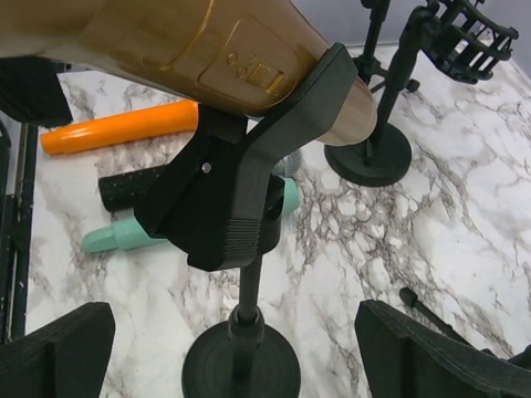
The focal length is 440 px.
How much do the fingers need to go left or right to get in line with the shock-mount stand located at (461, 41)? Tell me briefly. Something like 21 centimetres to the right.
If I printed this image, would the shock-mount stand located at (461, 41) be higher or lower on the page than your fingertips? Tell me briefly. The shock-mount stand located at (461, 41) is higher in the image.
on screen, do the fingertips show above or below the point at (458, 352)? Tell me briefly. In the 2D image, the fingertips are above the point at (458, 352).
